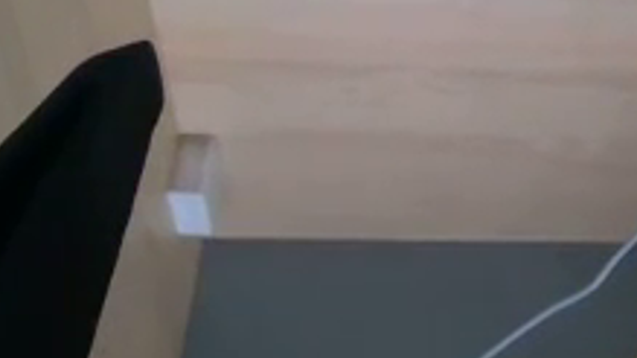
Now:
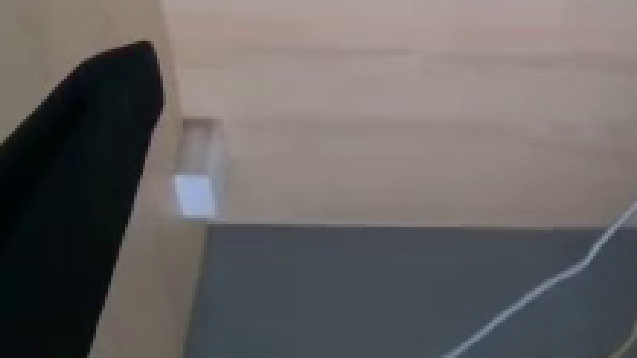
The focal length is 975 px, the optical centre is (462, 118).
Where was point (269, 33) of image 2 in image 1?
[265, 49]
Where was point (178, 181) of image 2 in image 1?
[172, 198]
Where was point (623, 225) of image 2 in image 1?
[634, 244]
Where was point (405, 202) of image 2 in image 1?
[407, 217]
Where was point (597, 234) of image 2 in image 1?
[607, 253]
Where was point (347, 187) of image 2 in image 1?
[347, 203]
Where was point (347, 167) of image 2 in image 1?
[347, 183]
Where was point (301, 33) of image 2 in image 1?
[298, 49]
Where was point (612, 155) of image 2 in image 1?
[619, 172]
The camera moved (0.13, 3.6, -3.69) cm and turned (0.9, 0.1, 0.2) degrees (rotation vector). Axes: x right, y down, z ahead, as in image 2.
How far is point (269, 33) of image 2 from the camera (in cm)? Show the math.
In image 1: (265, 49)
Lens distortion: small
Corrected for the turn = (265, 49) rotated by (-0.9, -0.1, -0.2) degrees = (263, 65)
Disparity in y = 65 − 33 = 32 px
Pixels from centre = 65 − 118 = -53 px
Depth = (focal length × move down − pixels from centre × move ahead) / disparity = (975 × 3.6 − (-53) × (-3.69)) / 32 = (3510 − 195.57) / 32 = 3314.43 / 32 = 103.6 cm
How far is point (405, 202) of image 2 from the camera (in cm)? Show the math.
In image 1: (407, 217)
Lens distortion: small
Corrected for the turn = (407, 217) rotated by (-0.9, -0.1, -0.2) degrees = (406, 233)
Disparity in y = 233 − 202 = 31 px
Pixels from centre = 233 − 118 = 115 px
Depth = (focal length × move down − pixels from centre × move ahead) / disparity = (975 × 3.6 − 115 × (-3.69)) / 31 = (3510 − (-424.35)) / 31 = 3934.35 / 31 = 126.9 cm
